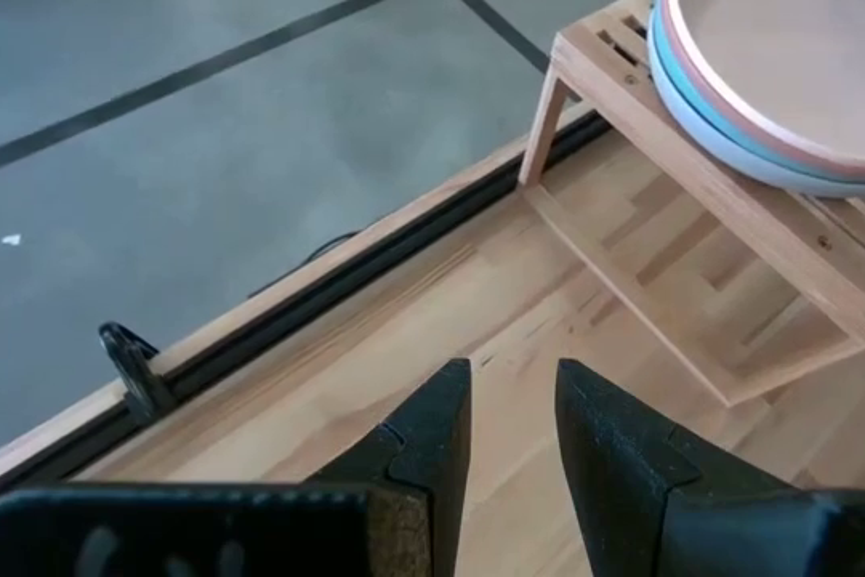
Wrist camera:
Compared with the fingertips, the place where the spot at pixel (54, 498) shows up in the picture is lower.
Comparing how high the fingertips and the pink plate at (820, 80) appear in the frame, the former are lower.
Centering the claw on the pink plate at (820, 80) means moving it 7.2 inches right and 2.7 inches up.
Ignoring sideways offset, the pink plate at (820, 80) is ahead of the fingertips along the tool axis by 8.4 inches.
